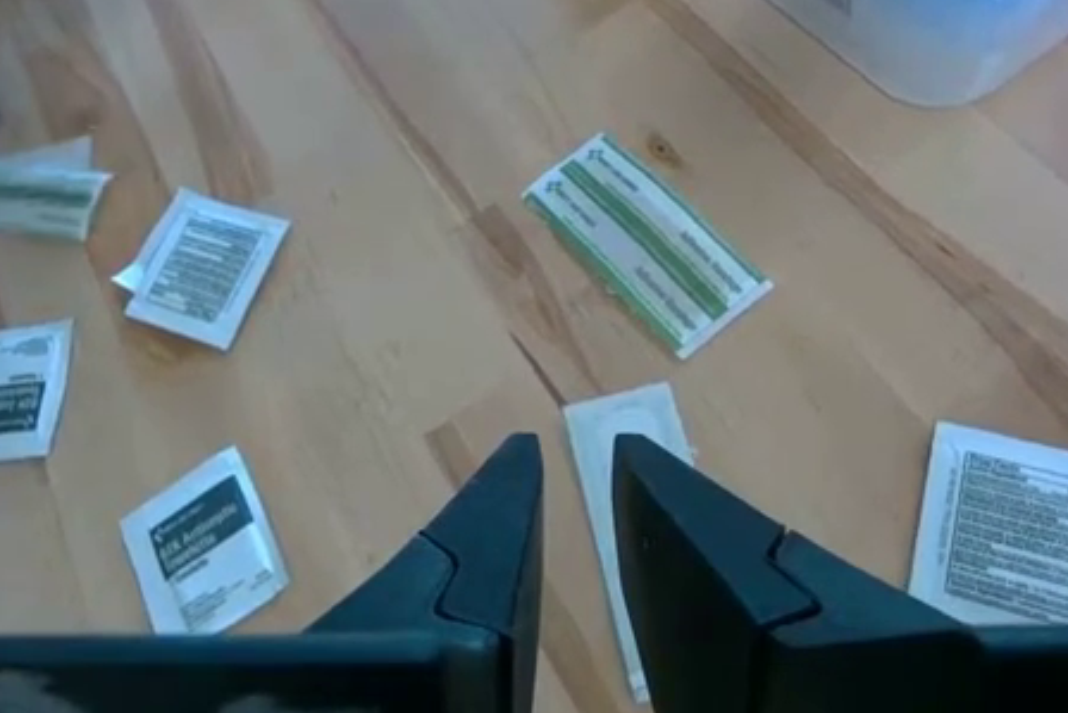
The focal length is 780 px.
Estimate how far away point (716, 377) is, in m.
0.247
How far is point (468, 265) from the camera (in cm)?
28.3
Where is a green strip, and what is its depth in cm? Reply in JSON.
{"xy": [642, 230], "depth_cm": 27.2}
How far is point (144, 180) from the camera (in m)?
0.335
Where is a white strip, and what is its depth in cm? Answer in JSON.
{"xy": [635, 411], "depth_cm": 24.8}
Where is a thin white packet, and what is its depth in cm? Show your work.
Location: (201, 542)
Edge pixels: (137, 575), (268, 522)
Size in pixels = √((268 - 137)² + (575 - 522)²) = 141 px
Real size ≈ 5.0 cm
Distance from the camera = focal length · real size / size in pixels = 780 · 5.0 / 141 = 27.7 cm
